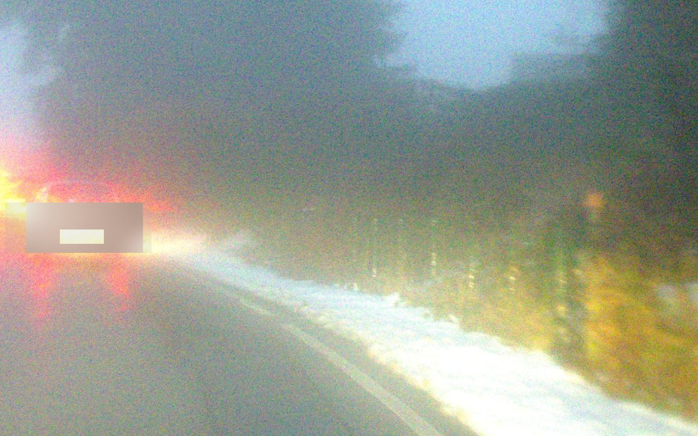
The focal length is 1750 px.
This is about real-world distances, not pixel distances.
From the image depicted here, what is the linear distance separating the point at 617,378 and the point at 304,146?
2045 centimetres

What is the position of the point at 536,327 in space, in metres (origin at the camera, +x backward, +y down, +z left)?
(-13.92, 0.86, -1.47)

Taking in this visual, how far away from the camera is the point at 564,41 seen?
13.4 m

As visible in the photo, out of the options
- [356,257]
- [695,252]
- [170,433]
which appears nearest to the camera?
[170,433]

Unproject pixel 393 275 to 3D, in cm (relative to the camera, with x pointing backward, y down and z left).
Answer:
(-2075, 67, -52)

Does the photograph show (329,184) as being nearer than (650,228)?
No

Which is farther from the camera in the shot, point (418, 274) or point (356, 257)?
point (356, 257)

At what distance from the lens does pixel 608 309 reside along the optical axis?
1211 cm

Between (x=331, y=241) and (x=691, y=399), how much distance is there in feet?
43.8

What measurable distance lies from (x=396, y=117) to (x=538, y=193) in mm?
11723

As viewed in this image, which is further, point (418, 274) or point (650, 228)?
point (418, 274)

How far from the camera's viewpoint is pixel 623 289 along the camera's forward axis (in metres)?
11.9

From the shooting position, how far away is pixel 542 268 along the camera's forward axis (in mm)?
16233

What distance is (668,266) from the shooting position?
35.4 feet

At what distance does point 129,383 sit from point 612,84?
4639 mm

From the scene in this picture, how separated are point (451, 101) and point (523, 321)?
62.6 feet

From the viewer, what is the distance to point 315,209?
106 feet

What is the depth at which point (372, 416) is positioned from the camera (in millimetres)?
10693

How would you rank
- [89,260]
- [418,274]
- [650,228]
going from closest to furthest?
[650,228]
[418,274]
[89,260]

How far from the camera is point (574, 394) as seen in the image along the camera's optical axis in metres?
11.7

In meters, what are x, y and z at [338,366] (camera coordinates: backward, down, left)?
(-13.46, 1.13, 0.08)

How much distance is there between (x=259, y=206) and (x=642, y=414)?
21.5m

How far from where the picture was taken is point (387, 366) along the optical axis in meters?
13.4
